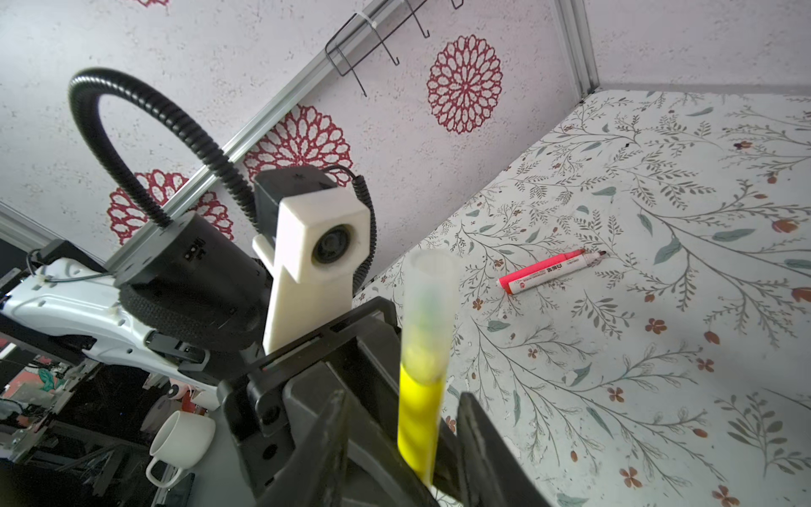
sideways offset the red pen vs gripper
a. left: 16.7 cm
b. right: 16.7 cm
b
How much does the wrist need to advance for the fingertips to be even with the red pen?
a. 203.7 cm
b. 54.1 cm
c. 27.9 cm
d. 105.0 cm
c
